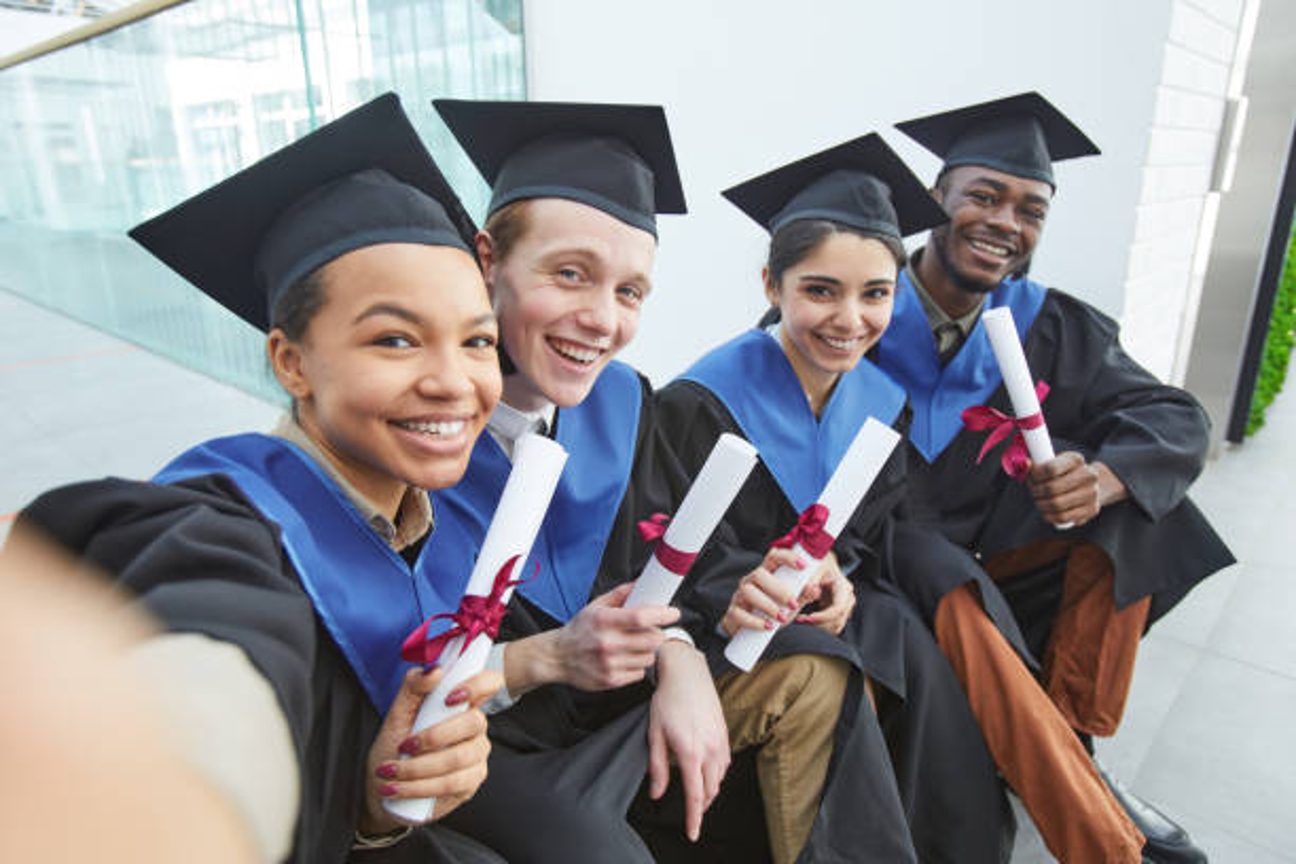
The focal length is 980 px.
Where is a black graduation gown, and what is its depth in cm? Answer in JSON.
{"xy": [1102, 433], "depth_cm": 159.4}
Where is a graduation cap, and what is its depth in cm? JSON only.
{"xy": [308, 212], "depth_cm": 84.0}
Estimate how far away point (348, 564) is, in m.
0.82
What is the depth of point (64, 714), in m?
0.45
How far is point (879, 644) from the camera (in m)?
1.24
